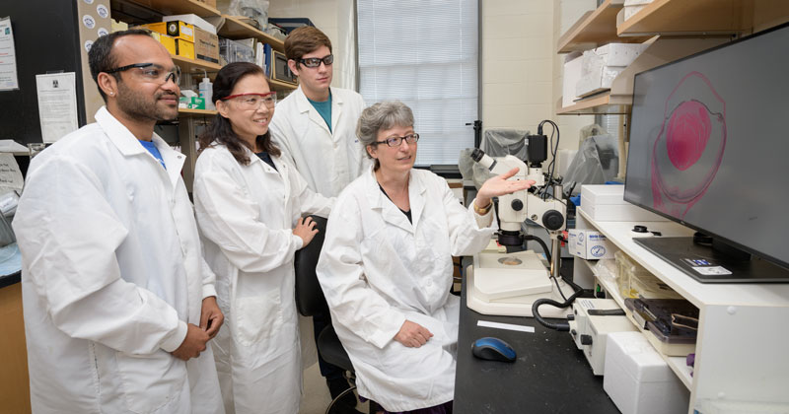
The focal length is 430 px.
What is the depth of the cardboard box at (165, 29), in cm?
238.5
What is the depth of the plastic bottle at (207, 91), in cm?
268.0
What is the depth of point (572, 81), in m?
1.73
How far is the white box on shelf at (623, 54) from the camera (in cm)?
131.6
